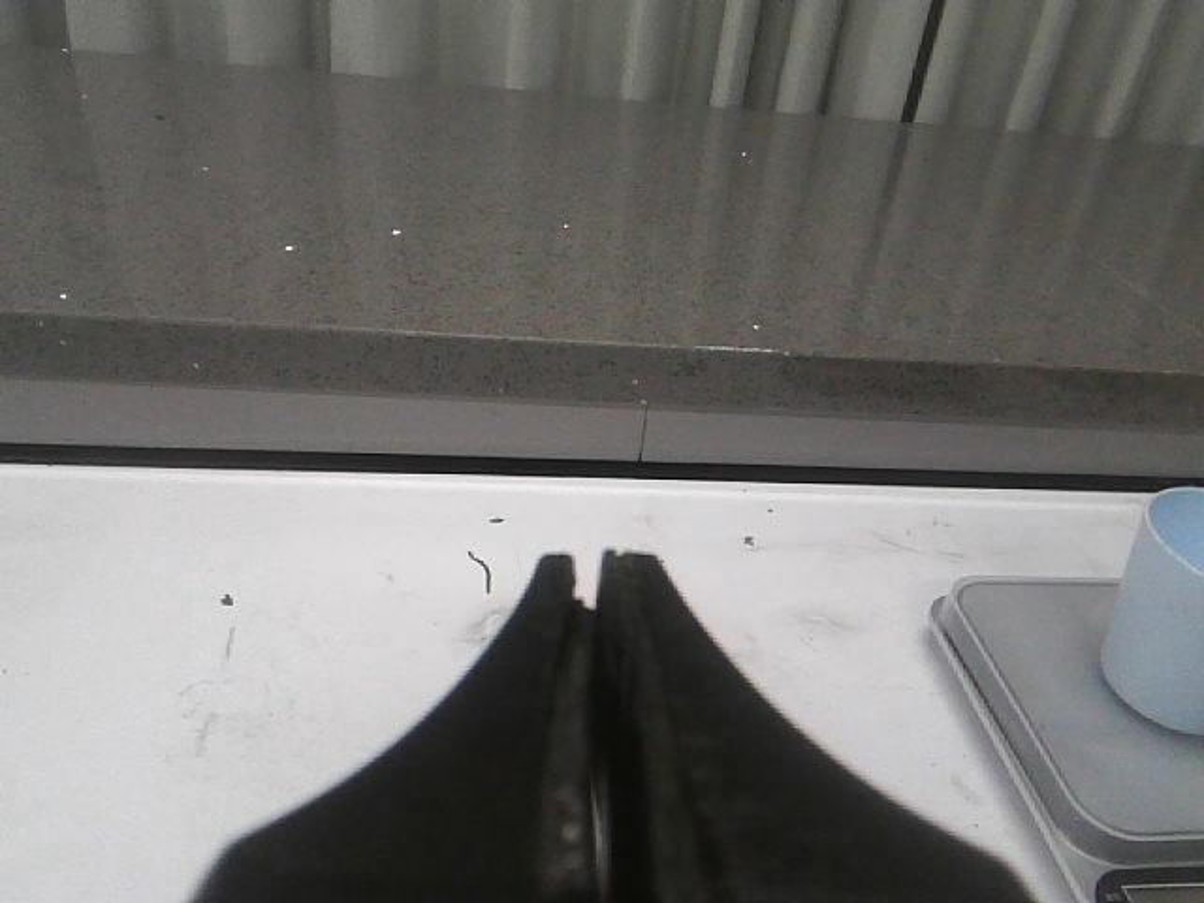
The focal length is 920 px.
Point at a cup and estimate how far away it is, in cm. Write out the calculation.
Position in the image: (1152, 657)
Opposite edges: (1152, 497), (1152, 719)
Size in the image = 719 - 497 = 222 px
Actual size ≈ 9.4 cm
Distance from the camera = focal length · actual size / size in the image = 920 · 9.4 / 222 = 39.0 cm
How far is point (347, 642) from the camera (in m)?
0.438
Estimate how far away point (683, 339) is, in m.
0.535
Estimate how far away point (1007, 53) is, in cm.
108.7
